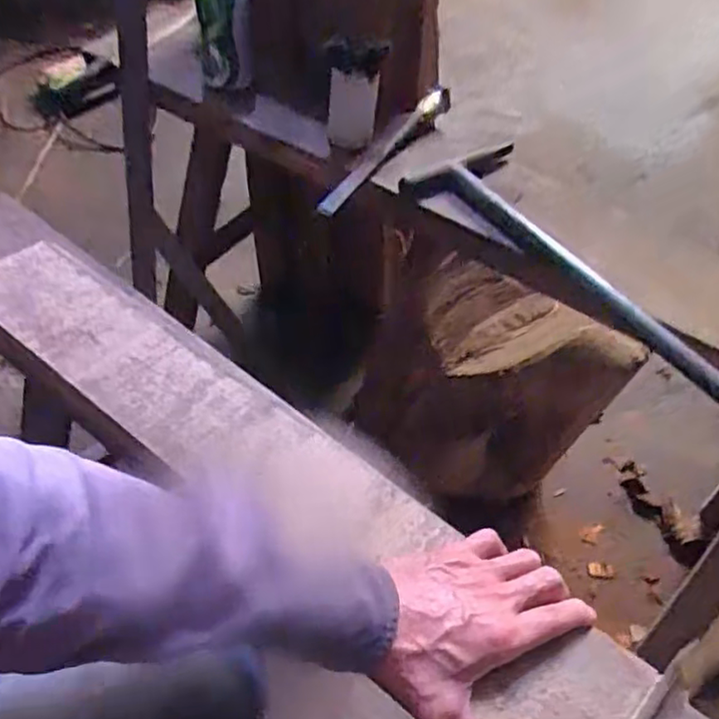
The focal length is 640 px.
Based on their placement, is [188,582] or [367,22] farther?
[367,22]

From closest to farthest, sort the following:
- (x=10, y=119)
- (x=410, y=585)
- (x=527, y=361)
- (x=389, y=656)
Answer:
1. (x=389, y=656)
2. (x=410, y=585)
3. (x=527, y=361)
4. (x=10, y=119)

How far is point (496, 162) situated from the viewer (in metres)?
0.871

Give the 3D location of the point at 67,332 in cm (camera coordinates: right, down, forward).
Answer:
(-24.9, -1.6, 55.8)

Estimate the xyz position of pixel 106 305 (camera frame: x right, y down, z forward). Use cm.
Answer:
(-22.4, -3.9, 58.6)

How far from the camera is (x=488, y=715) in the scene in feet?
1.195

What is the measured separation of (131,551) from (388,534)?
0.683ft

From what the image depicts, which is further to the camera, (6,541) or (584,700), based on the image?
(584,700)

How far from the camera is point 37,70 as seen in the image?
1.689m

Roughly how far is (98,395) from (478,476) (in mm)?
647

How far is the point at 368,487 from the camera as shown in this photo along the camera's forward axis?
47.6 cm

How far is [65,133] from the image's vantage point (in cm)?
163.2

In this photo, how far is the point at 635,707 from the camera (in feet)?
1.225

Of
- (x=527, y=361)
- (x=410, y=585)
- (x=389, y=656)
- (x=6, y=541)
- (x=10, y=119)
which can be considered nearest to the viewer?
(x=6, y=541)

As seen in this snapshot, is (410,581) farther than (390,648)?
Yes

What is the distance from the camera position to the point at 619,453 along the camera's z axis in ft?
3.972

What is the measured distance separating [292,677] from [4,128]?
1416 mm

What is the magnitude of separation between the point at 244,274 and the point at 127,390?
795 millimetres

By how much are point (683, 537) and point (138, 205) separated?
1026 millimetres

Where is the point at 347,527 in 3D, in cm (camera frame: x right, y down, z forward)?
(-0.9, 12.4, 44.6)

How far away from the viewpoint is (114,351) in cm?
54.5

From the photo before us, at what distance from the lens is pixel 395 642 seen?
0.353 metres

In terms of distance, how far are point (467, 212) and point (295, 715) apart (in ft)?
2.130
